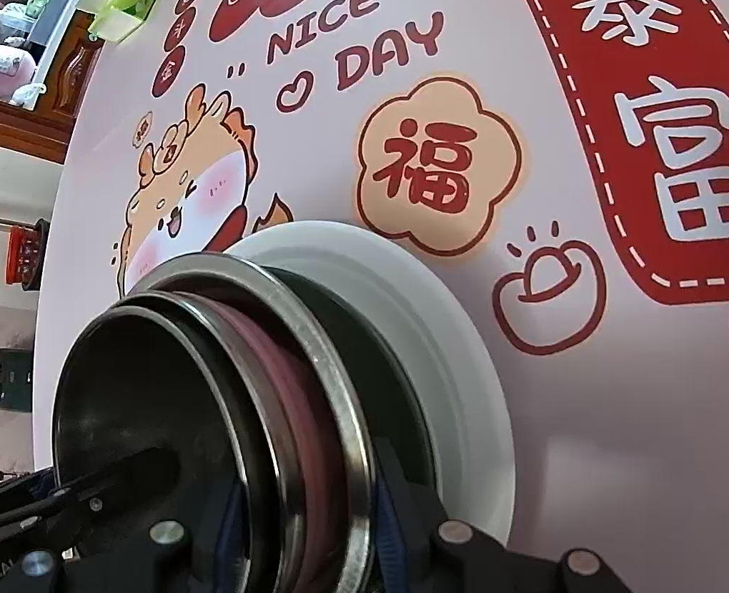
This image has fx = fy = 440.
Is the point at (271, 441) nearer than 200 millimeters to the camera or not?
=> yes
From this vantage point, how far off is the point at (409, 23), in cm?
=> about 21.1 centimeters
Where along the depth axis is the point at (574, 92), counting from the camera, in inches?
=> about 6.2 inches
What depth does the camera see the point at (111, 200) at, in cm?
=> about 38.1 centimeters
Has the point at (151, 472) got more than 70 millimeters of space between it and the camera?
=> yes
